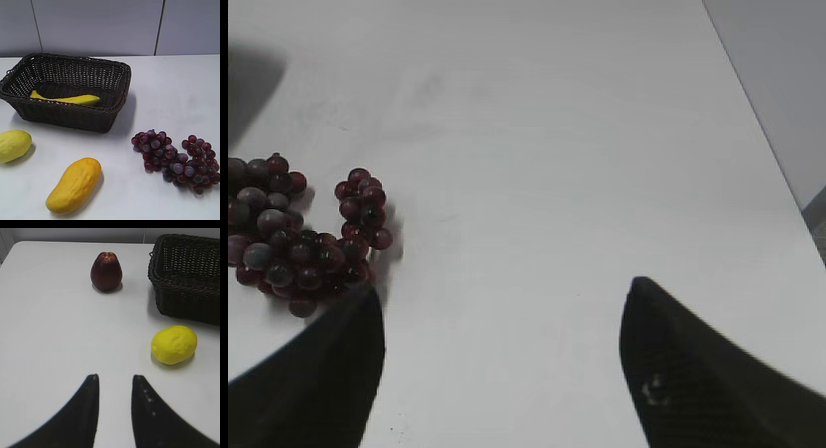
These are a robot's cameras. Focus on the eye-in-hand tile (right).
Relative to my gripper, is the grapes near <276, 233> on the left or the right?
A: right B: left
Answer: B: left
Moving forward 400 mm along where it's aimed, does the hand stay short of the grapes near <276, 233>?
A: Yes B: No
Answer: B: No
